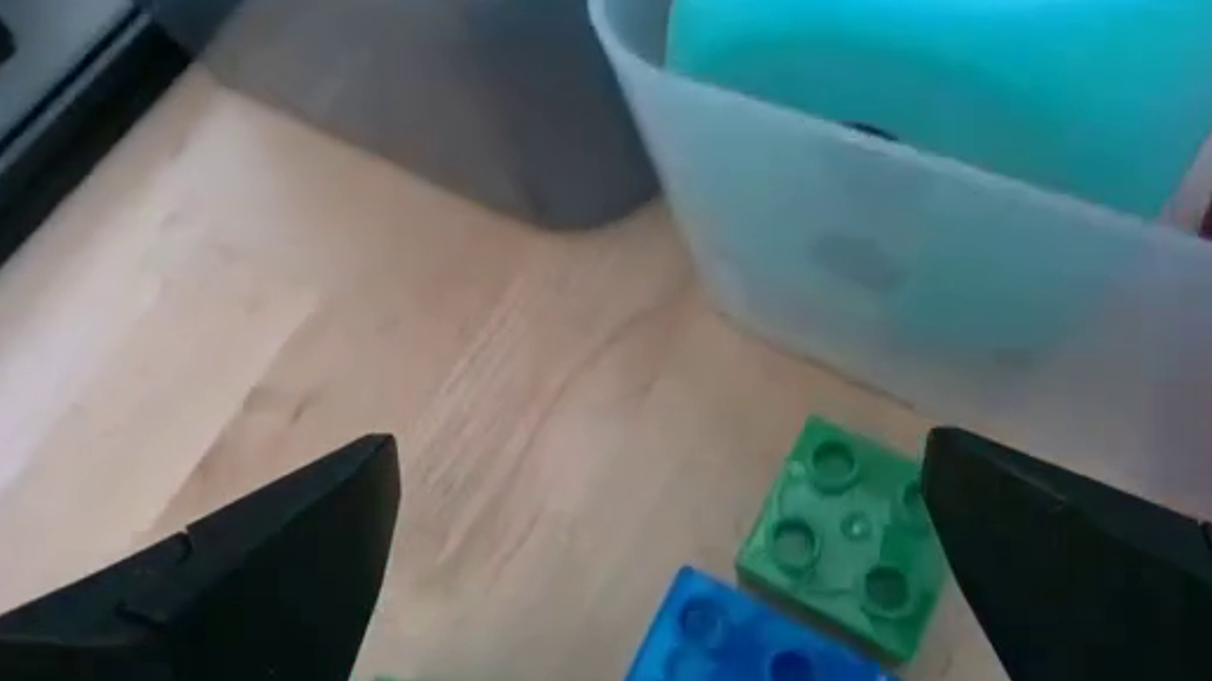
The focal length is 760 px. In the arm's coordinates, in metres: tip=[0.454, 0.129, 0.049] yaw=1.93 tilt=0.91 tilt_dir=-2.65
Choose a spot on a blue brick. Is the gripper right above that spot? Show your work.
Blue brick: at (770, 665)
Where the gripper would land: (681, 550)
Offset right in the picture ≈ 0.014 m
Offset up in the picture ≈ -0.025 m
Picture right, in the arm's axes = (cos(yaw), sin(yaw)) = (cos(1.93), sin(1.93)) = (-0.352, 0.936)
Picture up, in the arm's axes = (-sin(yaw), cos(yaw)) = (-0.936, -0.352)
Move = offset right × picture right + offset up × picture up = 0.014 × (-0.352, 0.936) + (-0.025) × (-0.936, -0.352) = (0.018, 0.022) m
Target = tip + move = (0.454, 0.129) + (0.018, 0.022) = (0.472, 0.151) m
Distance to move = √(0.018² + 0.022²) = 0.028 m
Lined up (within 0.02 m)? 0.028 ≥ 0.02, so no
